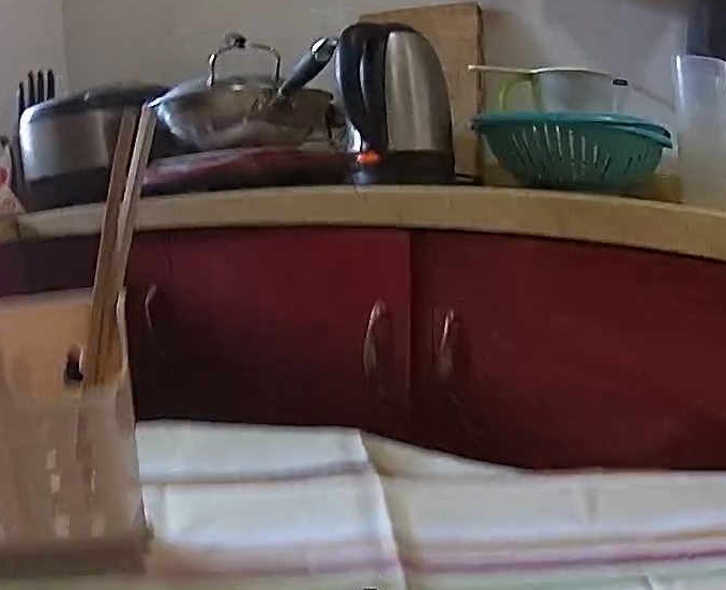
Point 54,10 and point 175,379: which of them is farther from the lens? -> I'd go with point 54,10.
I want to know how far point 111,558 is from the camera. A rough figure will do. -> Looks like 31 cm.
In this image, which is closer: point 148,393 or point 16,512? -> Point 16,512 is the nearer one.
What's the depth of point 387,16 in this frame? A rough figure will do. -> 123 cm from the camera.
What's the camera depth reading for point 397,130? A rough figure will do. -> Point 397,130 sits about 84 cm away.
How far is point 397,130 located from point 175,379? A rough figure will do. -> That's roughly 46 cm.
